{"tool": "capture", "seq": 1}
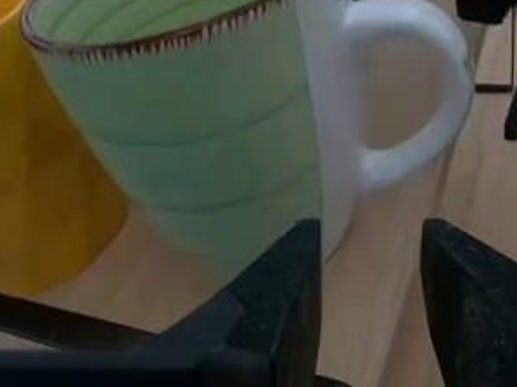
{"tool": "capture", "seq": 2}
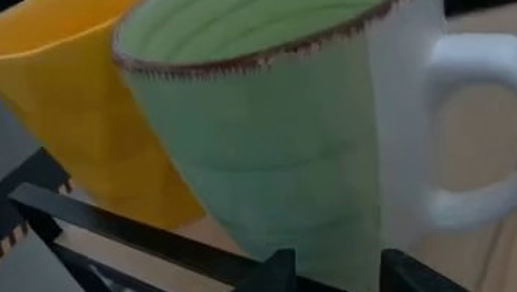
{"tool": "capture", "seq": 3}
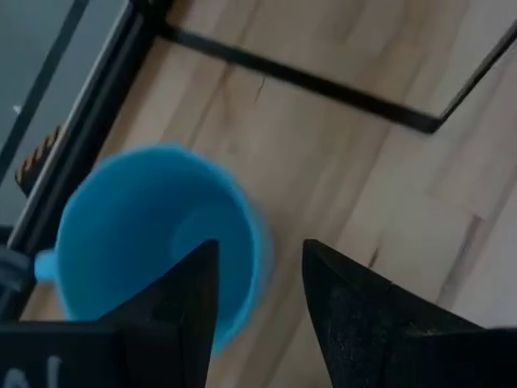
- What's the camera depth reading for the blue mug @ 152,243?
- about 0.182 m
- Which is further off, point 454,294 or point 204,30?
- point 204,30
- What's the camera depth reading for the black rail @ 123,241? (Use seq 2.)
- about 0.173 m
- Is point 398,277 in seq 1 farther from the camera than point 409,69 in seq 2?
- yes
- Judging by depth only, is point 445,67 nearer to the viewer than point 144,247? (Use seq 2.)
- yes
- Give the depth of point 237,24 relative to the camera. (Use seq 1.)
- about 0.126 m
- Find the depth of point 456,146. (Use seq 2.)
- about 0.205 m
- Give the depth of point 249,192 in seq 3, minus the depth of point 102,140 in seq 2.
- 0.035 m
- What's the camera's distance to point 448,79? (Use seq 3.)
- about 0.207 m
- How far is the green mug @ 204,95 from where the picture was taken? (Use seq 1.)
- about 0.136 m
